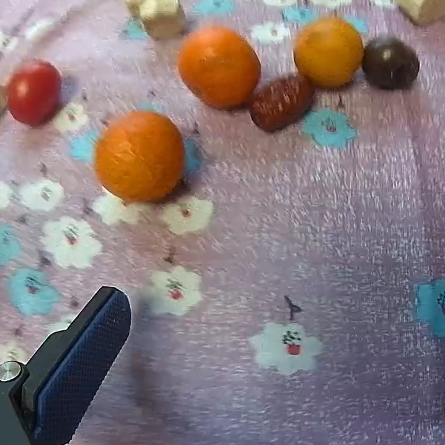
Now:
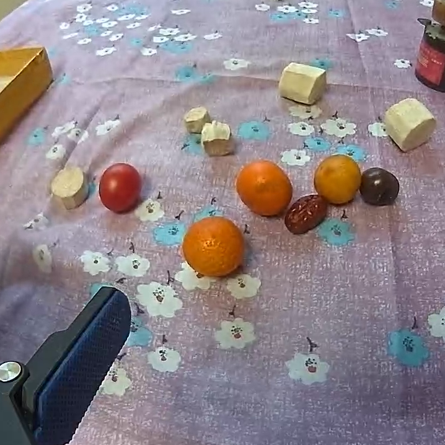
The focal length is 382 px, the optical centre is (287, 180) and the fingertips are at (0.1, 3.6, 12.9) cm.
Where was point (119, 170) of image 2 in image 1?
[32, 69]
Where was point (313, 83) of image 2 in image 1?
out of view
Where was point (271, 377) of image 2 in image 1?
[227, 362]
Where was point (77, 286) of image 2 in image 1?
out of view
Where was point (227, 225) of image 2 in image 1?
[154, 123]
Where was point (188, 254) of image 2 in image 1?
[99, 170]
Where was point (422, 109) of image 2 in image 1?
out of view
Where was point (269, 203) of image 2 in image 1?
[226, 86]
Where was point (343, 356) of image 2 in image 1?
[342, 326]
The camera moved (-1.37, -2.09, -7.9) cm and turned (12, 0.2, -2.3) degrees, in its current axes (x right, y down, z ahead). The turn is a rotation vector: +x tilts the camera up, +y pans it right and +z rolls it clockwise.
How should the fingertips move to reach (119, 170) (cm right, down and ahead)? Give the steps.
In image 1: (32, 69)
Lens distortion: too large to triangulate
Depth ~ 23.8 cm
Right of the camera ~ -11.3 cm
Down from the camera ~ -0.7 cm
Offset = (right, down, depth) - fingertips = (-11.3, -0.7, 23.8) - (0.1, 3.6, 12.9) = (-11.4, -4.3, 10.9) cm
Between the fingers? no
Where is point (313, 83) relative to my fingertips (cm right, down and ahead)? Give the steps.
In image 1: out of view, so can't triangulate
Depth ~ 31.6 cm
Right of the camera ~ 2.2 cm
Down from the camera ~ -8.2 cm
Offset = (right, down, depth) - fingertips = (2.2, -8.2, 31.6) - (0.1, 3.6, 12.9) = (2.1, -11.8, 18.7) cm
Between the fingers? no
